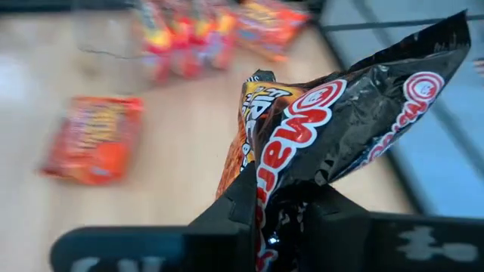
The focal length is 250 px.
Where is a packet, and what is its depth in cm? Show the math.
Pixel: (94, 140)
Opposite edges: (79, 182), (107, 97)
Size in the image = sqrt((107 - 79)^2 + (182 - 97)^2) = 89 px
True size: about 13.8 cm
Distance from the camera = focal length * true size / size in the image = 250 * 13.8 / 89 = 38.8 cm
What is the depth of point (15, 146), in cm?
38.1
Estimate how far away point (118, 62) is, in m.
0.484
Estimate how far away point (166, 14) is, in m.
0.420
